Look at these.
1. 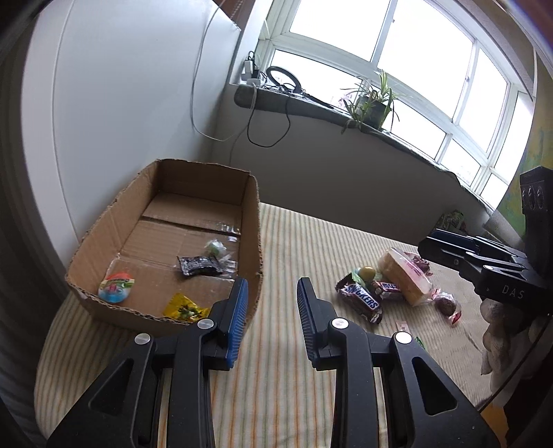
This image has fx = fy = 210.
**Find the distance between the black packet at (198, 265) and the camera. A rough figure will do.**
22 centimetres

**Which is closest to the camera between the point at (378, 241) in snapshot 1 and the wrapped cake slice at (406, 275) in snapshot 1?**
The wrapped cake slice at (406, 275) in snapshot 1

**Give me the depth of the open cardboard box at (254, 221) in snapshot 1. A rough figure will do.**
25 centimetres

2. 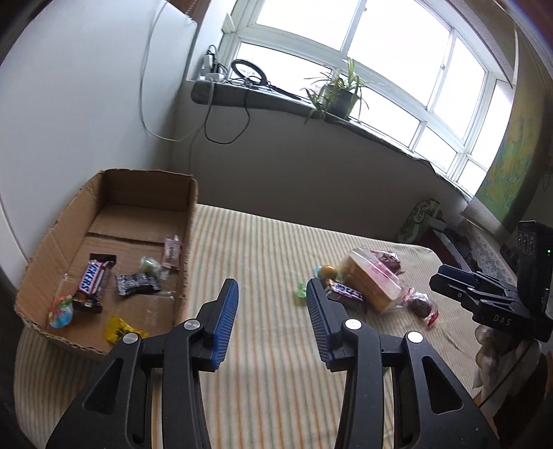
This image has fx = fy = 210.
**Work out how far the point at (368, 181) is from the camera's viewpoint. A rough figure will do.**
78 centimetres

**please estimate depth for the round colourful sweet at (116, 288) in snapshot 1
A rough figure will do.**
15 centimetres

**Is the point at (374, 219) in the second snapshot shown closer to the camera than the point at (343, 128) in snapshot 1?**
No

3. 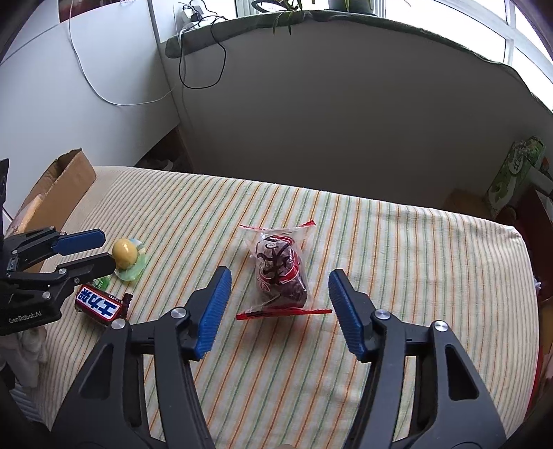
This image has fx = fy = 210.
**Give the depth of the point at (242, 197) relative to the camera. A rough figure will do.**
20 centimetres

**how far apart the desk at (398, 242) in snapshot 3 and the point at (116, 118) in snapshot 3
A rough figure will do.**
66 centimetres

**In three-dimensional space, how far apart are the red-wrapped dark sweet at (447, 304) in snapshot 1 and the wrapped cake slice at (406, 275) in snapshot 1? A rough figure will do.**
13 centimetres

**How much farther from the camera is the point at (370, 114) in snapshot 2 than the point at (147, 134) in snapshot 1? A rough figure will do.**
102 centimetres

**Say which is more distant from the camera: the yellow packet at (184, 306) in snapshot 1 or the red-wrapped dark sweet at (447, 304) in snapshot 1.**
The red-wrapped dark sweet

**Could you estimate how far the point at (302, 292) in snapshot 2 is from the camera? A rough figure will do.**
26 centimetres

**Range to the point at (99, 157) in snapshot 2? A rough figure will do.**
25 centimetres

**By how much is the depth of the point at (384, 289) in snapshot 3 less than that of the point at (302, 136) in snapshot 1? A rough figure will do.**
53 centimetres

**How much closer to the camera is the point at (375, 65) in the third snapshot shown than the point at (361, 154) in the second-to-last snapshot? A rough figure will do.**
35 centimetres

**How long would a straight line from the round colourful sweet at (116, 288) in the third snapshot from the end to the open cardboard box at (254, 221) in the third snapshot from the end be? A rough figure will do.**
17 centimetres

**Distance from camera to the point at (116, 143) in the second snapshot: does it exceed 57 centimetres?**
No

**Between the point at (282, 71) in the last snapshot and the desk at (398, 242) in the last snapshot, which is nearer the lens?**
The desk at (398, 242) in the last snapshot

